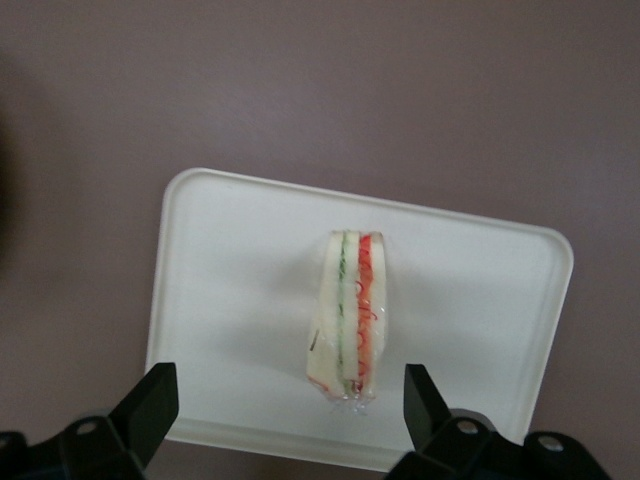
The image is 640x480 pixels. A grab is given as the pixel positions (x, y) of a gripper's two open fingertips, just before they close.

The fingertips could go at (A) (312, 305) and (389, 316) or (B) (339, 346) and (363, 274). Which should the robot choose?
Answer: A

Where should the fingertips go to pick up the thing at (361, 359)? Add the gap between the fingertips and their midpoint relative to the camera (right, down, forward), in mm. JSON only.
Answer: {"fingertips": [[300, 328], [395, 329]], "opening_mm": 84, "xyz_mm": [22, 74, 342]}

